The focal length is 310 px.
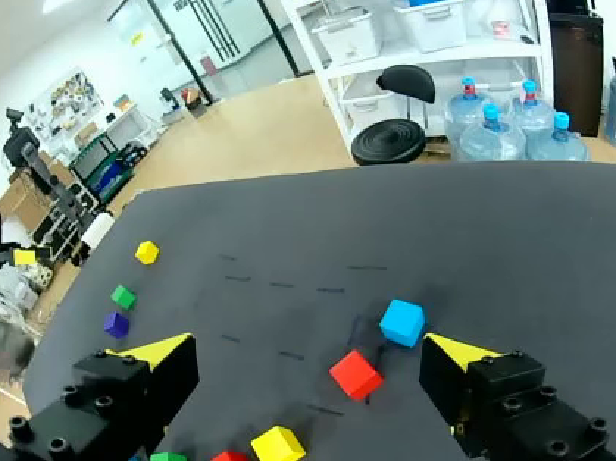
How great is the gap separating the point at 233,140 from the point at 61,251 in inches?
89.38

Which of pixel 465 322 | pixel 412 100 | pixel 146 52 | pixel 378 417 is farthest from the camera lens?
pixel 146 52

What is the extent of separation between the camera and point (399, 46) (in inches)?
51.05

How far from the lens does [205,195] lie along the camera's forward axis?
61.9cm

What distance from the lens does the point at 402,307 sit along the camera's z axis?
26.0 cm

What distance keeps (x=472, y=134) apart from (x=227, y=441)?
115.0 centimetres

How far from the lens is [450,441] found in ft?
0.61

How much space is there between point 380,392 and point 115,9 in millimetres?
5304

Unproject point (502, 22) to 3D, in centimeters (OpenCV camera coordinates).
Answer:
(91.8, -100.3, 101.8)

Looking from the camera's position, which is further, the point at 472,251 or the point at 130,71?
the point at 130,71

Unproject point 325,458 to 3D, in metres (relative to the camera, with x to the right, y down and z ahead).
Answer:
(0.013, 0.200, 0.217)

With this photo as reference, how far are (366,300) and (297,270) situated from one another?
0.334 ft

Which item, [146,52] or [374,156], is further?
[146,52]

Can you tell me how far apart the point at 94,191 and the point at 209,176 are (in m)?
2.28

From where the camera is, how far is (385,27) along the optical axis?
4.728 feet

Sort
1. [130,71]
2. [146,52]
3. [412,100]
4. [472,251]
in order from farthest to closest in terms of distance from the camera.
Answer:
[130,71]
[146,52]
[412,100]
[472,251]

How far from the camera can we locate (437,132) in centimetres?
146.8

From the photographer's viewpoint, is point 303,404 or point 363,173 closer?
point 303,404

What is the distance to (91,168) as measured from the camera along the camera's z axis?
3.71 m

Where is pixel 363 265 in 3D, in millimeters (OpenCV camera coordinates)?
(63, 39, 347)

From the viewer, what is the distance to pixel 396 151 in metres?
1.13

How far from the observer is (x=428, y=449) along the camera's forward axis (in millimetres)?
190

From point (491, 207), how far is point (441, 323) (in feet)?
0.52
